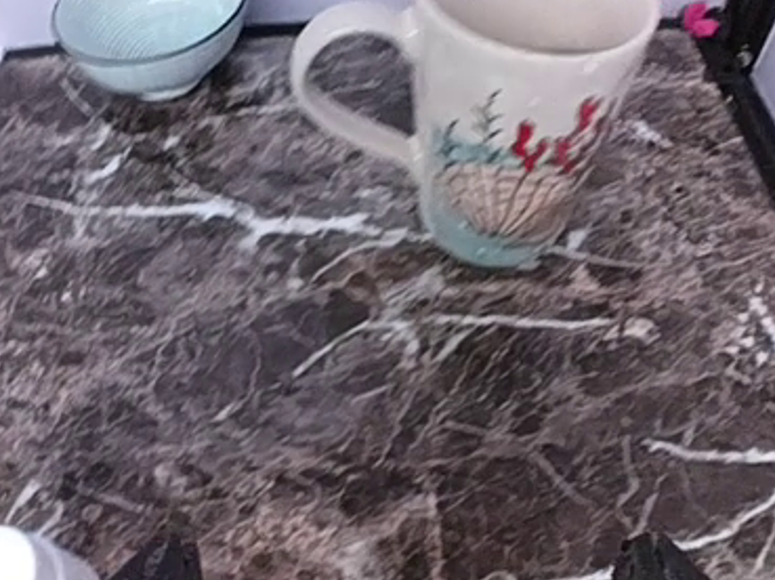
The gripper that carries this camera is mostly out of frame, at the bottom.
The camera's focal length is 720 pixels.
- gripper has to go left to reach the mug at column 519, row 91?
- no
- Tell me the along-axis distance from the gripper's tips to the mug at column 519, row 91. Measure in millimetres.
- approximately 171 millimetres
